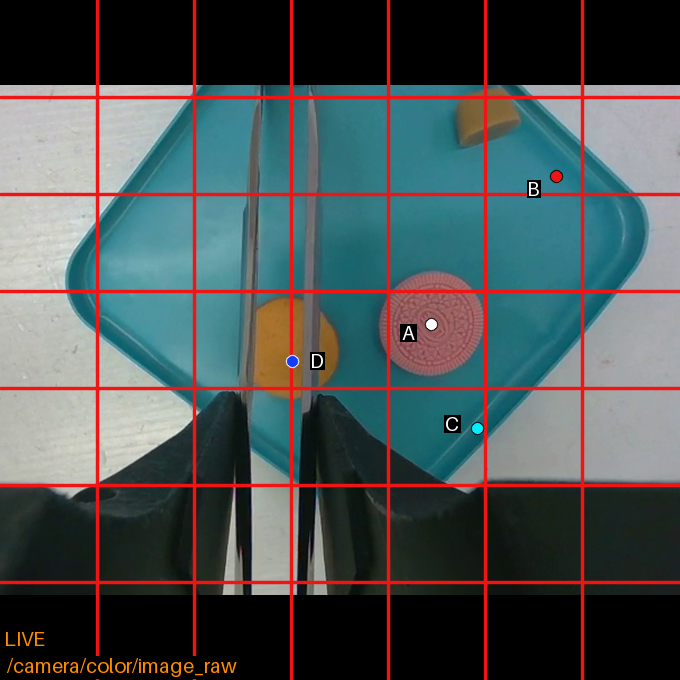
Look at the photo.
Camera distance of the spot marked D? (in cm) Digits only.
20.6
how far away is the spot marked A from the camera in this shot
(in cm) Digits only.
21.4
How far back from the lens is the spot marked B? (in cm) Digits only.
21.9
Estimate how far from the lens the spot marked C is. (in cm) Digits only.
23.2
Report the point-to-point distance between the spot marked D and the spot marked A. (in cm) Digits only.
6.2
